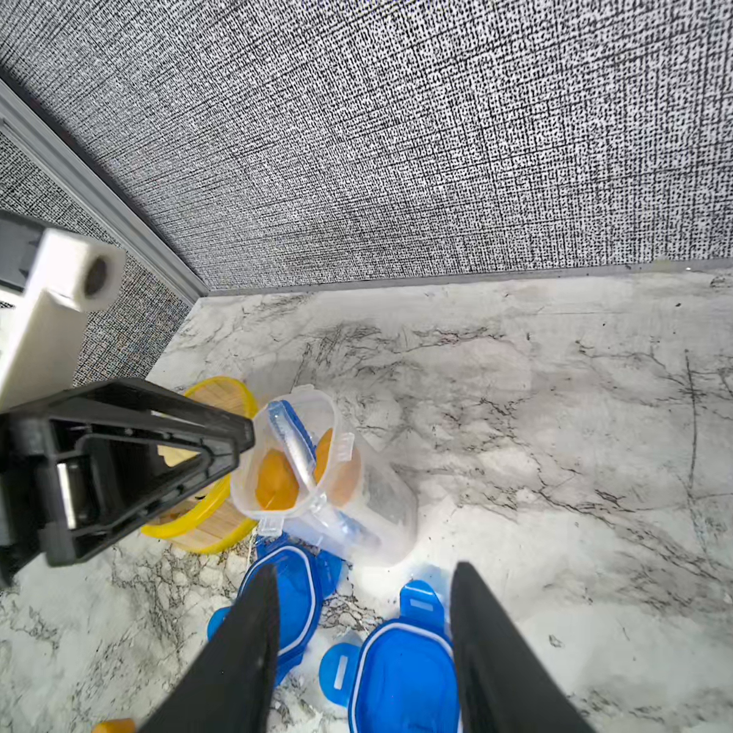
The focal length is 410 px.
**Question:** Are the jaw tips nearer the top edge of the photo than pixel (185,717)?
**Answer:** yes

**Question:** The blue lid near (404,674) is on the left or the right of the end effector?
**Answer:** right

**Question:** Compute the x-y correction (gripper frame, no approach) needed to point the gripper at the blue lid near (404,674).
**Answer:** right by 2.5 cm / down by 22.0 cm

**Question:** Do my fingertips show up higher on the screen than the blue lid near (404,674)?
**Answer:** yes

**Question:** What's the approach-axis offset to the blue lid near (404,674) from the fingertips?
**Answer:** approx. 9.8 cm

